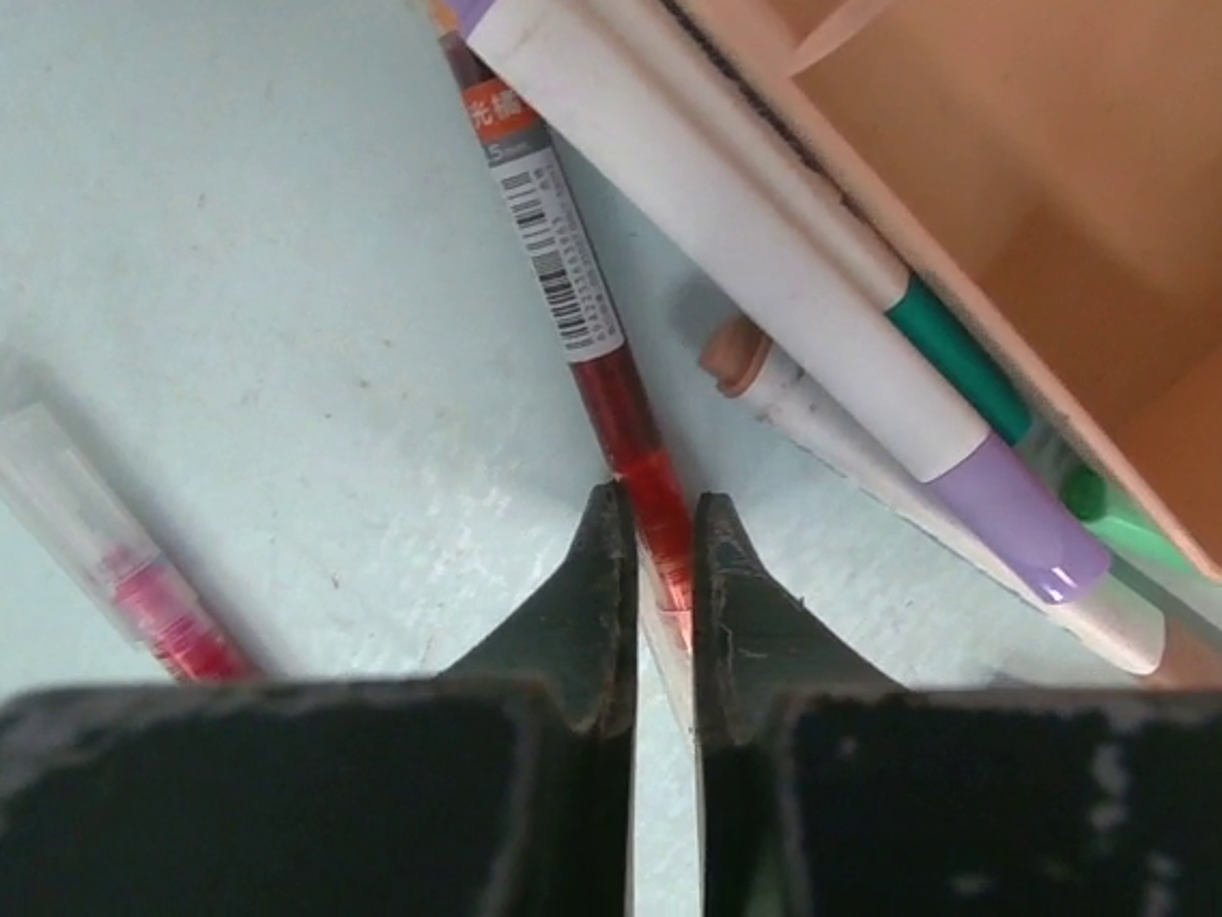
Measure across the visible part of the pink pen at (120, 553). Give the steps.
True size ~ 1.2 cm
Opposite edges: (82, 584), (146, 532)
Size in the image = sqrt((146 - 82)**2 + (584 - 532)**2) = 82 px
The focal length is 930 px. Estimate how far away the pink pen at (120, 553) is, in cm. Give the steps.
Depth = focal length * true size / size in the image = 930 * 1.2 / 82 = 13.6 cm
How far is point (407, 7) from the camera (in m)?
0.13
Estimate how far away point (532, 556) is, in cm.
15.6
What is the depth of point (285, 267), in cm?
13.8
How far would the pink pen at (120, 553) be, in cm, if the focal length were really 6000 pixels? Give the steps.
Depth = focal length * true size / size in the image = 6000 * 1.2 / 82 = 87.8 cm
